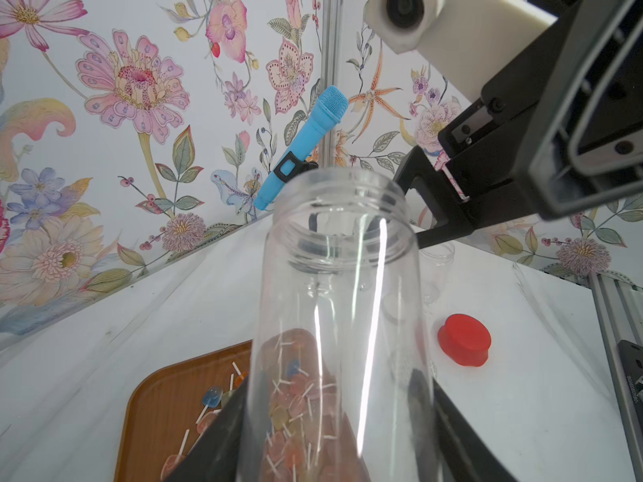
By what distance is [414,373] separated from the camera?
0.217 ft

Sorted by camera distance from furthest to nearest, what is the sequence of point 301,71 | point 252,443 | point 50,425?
point 301,71, point 50,425, point 252,443

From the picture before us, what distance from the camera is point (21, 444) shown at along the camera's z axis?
0.992 feet

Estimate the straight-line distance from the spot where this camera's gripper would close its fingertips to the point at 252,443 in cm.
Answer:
4.0

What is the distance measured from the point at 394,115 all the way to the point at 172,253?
2.040 feet

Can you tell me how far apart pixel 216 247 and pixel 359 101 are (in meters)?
0.535

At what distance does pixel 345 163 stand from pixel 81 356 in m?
0.717

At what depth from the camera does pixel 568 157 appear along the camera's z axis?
0.060 meters

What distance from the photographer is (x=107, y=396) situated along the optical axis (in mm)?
342

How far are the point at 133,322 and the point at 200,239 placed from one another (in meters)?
0.226

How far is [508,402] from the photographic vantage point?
1.120ft

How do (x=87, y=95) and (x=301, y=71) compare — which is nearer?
(x=87, y=95)

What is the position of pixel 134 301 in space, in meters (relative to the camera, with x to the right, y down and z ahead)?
(-0.299, 0.092, 0.460)

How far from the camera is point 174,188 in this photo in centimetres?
53.7

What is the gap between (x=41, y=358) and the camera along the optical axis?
0.380 meters

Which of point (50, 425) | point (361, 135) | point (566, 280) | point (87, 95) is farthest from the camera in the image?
point (361, 135)

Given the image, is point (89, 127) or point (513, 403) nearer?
point (513, 403)

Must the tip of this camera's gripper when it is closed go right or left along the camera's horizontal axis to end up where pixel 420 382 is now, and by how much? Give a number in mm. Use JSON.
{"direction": "right", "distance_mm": 18}

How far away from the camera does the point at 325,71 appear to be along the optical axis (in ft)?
2.534

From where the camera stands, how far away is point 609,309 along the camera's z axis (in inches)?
18.82

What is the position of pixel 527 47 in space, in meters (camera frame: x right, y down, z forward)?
(0.085, -0.075, 0.104)

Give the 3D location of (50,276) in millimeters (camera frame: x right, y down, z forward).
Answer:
(-400, 48, 430)

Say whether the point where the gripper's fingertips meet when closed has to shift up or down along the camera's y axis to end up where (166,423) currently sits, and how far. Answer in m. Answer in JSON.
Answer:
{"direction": "down", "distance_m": 0.140}

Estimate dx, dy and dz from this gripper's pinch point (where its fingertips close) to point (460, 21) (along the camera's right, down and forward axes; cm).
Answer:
(5.7, -14.3, 2.1)

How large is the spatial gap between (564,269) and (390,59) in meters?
0.643

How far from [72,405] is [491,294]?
2.102ft
